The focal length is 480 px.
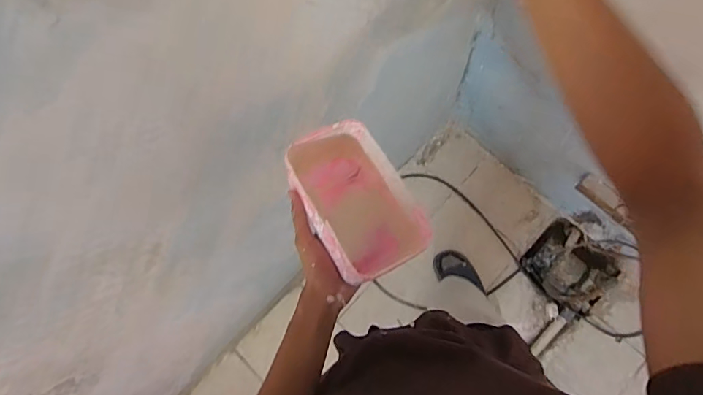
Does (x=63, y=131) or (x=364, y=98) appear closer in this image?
(x=63, y=131)

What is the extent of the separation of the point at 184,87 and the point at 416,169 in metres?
1.27

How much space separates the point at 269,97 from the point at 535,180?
124.6 centimetres

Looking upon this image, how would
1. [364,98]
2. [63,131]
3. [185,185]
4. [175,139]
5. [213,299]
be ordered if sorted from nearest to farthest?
[63,131], [175,139], [185,185], [364,98], [213,299]

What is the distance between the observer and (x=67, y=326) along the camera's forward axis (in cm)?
70.4

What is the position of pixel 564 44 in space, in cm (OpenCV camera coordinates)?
(16.3, -11.8, 36.0)

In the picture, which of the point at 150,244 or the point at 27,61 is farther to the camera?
the point at 150,244

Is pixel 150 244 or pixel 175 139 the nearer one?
pixel 175 139

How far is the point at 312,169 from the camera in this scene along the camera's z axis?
64.6cm

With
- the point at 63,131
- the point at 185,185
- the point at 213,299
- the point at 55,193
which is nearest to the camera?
the point at 63,131

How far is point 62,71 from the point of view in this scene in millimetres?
390

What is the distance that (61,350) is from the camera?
2.430ft

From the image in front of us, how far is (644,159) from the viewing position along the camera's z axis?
1.161ft

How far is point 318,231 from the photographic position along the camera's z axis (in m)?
0.59

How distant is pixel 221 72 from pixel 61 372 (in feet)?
1.94

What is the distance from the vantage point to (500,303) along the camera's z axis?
5.273ft

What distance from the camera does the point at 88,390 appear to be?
3.189 feet

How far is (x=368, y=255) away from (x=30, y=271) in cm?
38.6

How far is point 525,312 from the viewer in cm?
160.3

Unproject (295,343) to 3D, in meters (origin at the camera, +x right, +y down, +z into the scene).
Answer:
(-0.065, 0.169, 0.574)

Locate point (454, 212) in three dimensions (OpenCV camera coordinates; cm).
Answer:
(36.6, 5.0, 169.8)

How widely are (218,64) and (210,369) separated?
138.1 cm

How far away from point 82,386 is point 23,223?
59.8 centimetres
